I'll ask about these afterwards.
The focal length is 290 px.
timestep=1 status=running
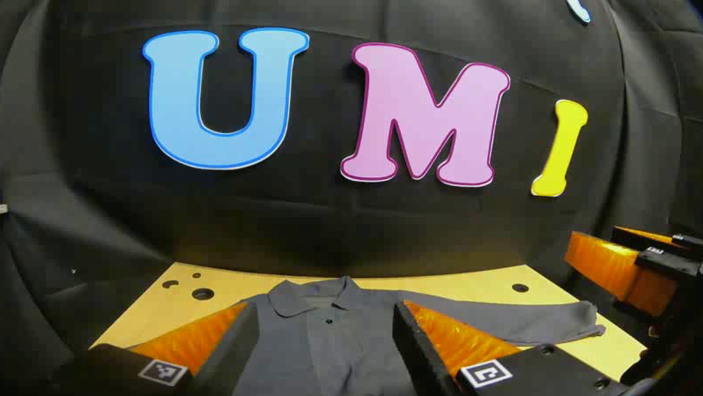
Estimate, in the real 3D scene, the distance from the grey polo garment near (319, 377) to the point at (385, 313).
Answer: roughly 23.9 cm
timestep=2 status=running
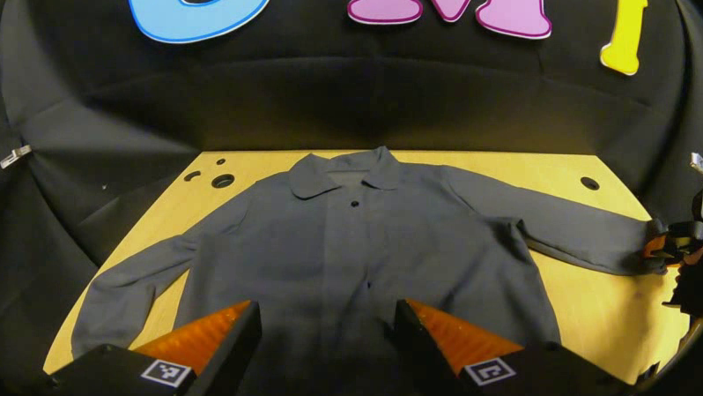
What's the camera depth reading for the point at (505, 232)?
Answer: roughly 39.7 cm
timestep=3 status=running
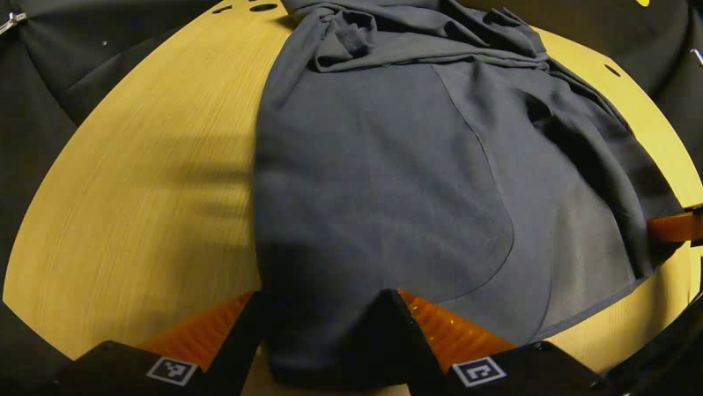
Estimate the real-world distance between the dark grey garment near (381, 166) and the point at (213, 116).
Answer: roughly 15.9 cm
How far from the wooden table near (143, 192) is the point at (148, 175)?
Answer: roughly 1.8 cm
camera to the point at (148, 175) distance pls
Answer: roughly 18.0 cm
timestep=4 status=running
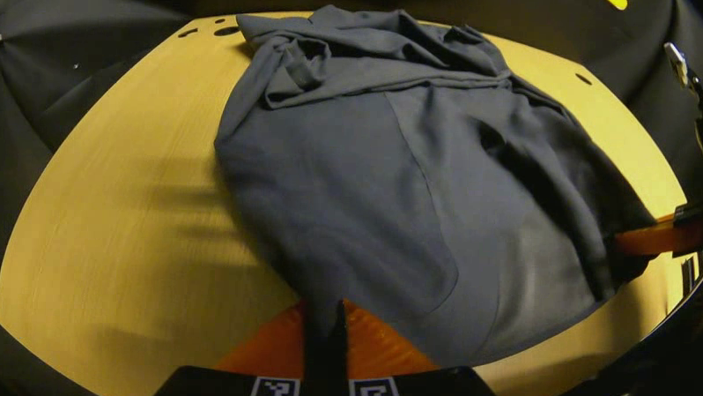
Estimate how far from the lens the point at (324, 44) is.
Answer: roughly 30.1 cm
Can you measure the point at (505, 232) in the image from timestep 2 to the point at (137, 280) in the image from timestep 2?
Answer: roughly 58.5 cm
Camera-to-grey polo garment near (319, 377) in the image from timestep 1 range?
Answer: roughly 37.3 cm
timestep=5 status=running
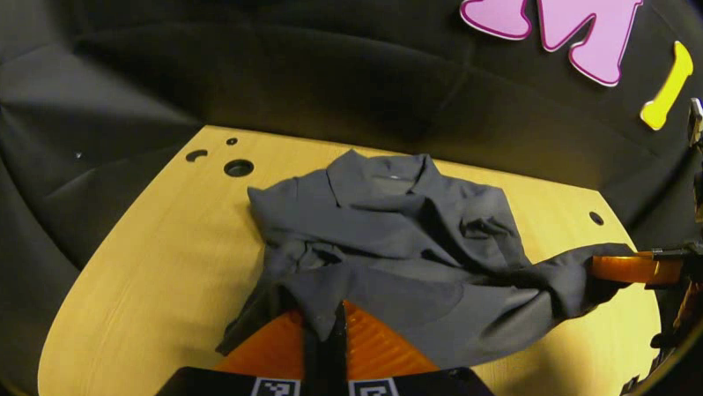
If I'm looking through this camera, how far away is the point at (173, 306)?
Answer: roughly 25.6 cm
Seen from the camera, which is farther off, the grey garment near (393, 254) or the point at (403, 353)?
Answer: the grey garment near (393, 254)
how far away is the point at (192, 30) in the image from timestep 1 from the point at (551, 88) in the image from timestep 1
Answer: roughly 82.8 cm
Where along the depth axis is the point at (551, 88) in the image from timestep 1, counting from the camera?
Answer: roughly 52.2 cm
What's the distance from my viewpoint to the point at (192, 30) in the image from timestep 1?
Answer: roughly 39.8 cm
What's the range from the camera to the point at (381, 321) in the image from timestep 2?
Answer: roughly 29.9 cm
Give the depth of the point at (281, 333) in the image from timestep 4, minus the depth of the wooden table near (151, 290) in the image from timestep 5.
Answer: -15.8 cm
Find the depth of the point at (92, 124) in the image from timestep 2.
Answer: roughly 48.7 cm
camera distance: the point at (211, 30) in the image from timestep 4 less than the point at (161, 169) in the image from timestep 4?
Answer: no
